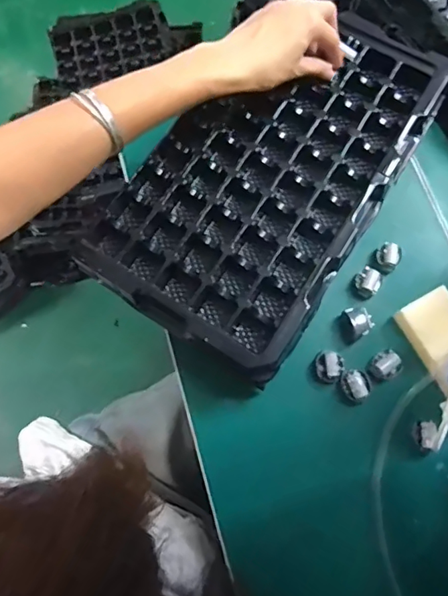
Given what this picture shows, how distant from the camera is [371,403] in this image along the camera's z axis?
1.500 ft

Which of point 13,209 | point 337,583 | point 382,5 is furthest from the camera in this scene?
point 382,5

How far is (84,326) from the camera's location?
1.23 metres

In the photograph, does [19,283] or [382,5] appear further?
[19,283]

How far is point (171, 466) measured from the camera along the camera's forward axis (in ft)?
1.75

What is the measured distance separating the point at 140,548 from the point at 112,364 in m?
0.87

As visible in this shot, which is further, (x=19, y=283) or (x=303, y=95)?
(x=19, y=283)

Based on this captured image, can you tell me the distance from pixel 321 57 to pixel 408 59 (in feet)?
0.28

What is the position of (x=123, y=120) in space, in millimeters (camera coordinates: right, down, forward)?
(-75, -134, 364)

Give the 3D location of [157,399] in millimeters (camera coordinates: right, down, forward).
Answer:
(-72, 109, 562)

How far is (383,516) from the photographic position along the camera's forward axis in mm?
430

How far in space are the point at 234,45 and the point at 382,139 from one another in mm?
166

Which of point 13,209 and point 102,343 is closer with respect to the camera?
point 13,209

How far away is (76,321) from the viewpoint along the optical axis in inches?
48.31

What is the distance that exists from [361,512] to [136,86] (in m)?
0.39

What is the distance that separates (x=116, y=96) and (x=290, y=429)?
32.6cm

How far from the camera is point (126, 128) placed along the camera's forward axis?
0.37 m

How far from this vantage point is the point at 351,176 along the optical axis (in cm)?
44.9

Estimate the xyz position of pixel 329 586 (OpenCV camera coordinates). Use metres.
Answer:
(0.086, 0.231, 0.423)

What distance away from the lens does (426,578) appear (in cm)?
42.4

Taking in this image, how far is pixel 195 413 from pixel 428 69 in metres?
0.40

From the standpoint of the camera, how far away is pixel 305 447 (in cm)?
46.6

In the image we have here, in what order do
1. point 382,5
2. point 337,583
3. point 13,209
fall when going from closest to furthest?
1. point 13,209
2. point 337,583
3. point 382,5
